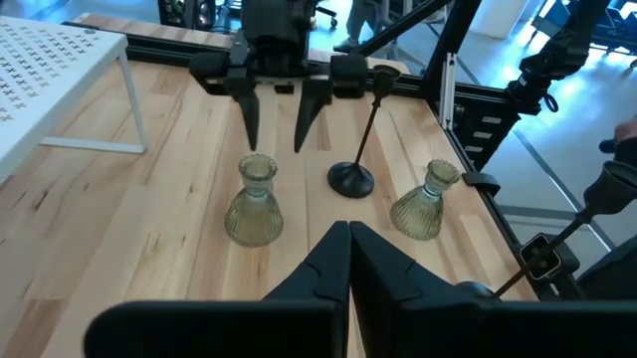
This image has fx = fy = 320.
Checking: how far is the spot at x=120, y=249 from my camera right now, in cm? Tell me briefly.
It's 34.2 centimetres away.

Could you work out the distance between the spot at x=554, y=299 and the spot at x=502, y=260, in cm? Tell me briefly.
Best guess: 7.0 centimetres.

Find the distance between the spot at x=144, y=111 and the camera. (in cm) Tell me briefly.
It's 52.4 centimetres away.

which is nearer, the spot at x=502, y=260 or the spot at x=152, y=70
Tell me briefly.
The spot at x=502, y=260 sits closer.

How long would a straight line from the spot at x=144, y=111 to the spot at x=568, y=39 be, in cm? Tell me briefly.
Around 83.0 centimetres, point to point.

